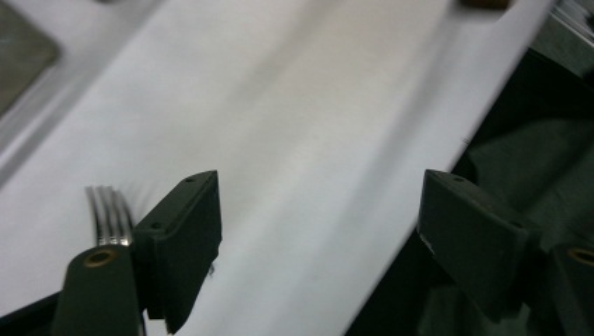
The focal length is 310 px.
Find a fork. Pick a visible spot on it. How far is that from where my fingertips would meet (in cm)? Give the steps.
Where the fingertips would meet: at (322, 188), depth ~ 11.4 cm
Fork: at (108, 216), depth ~ 18.2 cm
Ahead = object depth - fingertip depth = 18.2 - 11.4 = 6.8 cm
Right of the fingertips ~ -12.3 cm
Down from the fingertips ~ 2.1 cm
Total distance = sqrt(ahead**2 + right**2 + down**2) = sqrt(6.8**2 + (-12.3)**2 + 2.1**2) = 14.2 cm
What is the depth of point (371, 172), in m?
0.20
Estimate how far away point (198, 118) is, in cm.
19.3
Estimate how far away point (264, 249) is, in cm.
19.1
